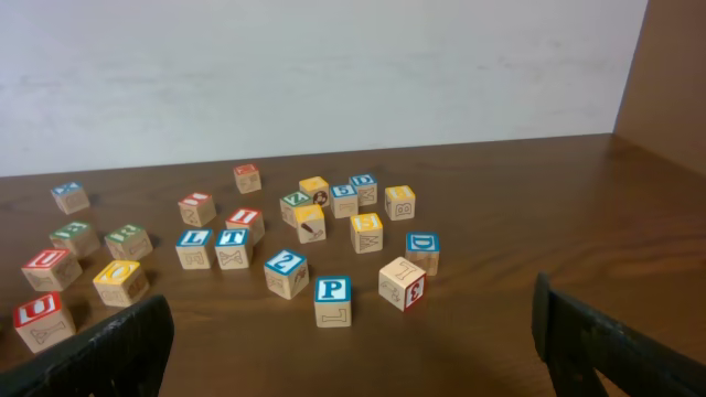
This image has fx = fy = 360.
Suppose I mirror this picture across its horizontal axis. Would the pale wooden cube at (52,269) then appear on the left or right?
left

If the red-faced cube at (403,276) were reflected across the gripper in the camera view, which side of the gripper would it end up on, left or right?
left

After a 90-degree counterclockwise rotation of the image, is the red-faced cube at (403,276) positioned below or above the pale wooden cube at (52,269)?
above

